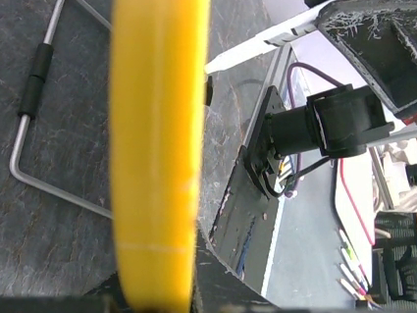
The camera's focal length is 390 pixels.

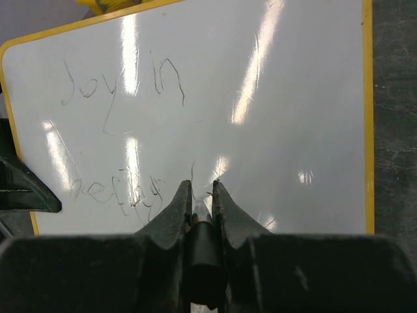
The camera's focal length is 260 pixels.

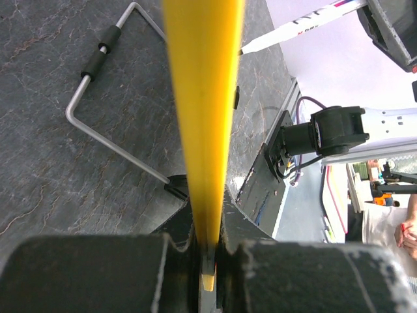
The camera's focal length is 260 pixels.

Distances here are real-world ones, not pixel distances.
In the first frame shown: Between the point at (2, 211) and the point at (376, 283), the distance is 3646 mm.
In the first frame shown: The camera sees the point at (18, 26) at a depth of 241 mm.
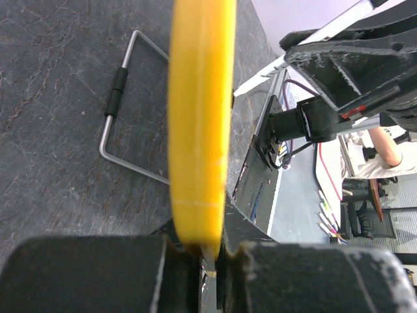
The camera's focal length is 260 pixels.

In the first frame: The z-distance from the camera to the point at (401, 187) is 1505 mm.
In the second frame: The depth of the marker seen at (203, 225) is 100 mm.
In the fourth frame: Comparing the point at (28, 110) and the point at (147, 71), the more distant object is the point at (147, 71).
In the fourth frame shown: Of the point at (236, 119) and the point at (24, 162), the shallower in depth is the point at (24, 162).
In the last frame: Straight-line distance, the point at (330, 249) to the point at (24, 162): 201 mm.
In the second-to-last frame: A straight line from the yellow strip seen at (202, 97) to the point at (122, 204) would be 185 mm long.
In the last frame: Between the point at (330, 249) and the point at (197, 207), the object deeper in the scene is the point at (197, 207).
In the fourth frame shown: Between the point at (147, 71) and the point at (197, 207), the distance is 260 mm.
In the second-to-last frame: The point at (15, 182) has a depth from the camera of 149 mm.
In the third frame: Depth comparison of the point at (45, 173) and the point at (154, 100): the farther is the point at (154, 100).
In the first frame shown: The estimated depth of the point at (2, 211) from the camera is 203 mm.
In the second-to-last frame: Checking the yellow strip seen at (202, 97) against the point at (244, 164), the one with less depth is the yellow strip seen at (202, 97).
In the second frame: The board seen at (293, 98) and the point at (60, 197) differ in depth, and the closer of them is the board seen at (293, 98).
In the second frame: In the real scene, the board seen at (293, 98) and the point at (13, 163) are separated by 296 mm, point to point.
